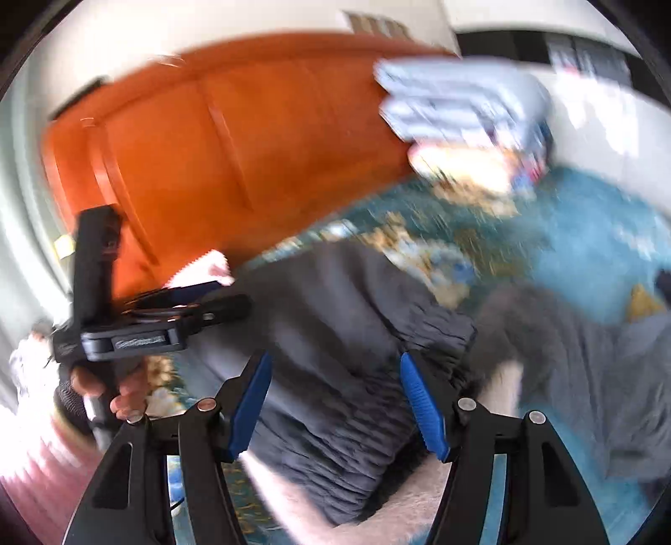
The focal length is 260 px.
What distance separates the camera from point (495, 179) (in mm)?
589

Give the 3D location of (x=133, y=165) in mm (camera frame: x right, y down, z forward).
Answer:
(-426, -260, 375)

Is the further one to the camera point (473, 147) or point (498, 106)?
point (473, 147)

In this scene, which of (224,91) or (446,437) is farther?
(224,91)

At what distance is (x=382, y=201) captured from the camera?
2.387 feet

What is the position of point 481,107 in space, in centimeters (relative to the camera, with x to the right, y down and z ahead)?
(36.0, -44.5, 43.9)

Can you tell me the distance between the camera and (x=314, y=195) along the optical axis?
0.656 meters

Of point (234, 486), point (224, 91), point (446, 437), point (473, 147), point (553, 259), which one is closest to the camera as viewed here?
point (446, 437)

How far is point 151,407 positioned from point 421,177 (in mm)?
976

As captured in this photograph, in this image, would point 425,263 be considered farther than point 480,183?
No

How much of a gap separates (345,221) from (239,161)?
318 millimetres

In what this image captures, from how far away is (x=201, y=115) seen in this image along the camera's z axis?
417mm

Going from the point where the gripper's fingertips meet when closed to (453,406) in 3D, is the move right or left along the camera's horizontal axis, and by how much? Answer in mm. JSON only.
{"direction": "right", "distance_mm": 38}

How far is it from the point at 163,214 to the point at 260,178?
242 mm

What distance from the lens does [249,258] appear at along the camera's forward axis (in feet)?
2.041

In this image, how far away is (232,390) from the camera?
0.082 m

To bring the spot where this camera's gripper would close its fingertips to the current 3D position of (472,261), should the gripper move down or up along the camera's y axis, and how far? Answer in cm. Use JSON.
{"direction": "up", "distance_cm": 8.6}

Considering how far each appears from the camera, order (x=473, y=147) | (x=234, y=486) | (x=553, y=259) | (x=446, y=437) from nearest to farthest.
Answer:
(x=446, y=437) < (x=234, y=486) < (x=553, y=259) < (x=473, y=147)

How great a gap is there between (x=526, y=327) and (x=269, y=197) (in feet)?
1.916

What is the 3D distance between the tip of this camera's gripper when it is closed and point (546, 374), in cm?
24.9

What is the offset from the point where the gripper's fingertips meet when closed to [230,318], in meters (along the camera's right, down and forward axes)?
(-0.081, -0.013, 0.058)

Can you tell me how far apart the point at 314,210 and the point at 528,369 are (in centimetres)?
61.1

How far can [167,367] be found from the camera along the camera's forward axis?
385 millimetres

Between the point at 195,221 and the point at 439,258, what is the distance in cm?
52.2

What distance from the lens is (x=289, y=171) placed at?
589 mm

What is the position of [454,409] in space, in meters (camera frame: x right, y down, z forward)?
(0.039, 0.040, 0.071)

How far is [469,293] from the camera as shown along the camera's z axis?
1.211ft
